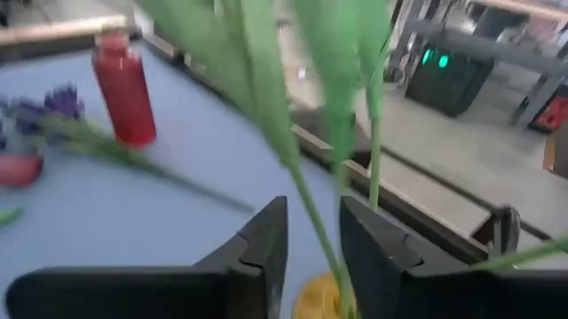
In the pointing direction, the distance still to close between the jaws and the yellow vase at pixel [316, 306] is 0.04 m.
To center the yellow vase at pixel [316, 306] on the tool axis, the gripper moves 0.01 m right and 0.09 m down.
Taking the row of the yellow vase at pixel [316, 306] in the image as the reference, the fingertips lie above it.
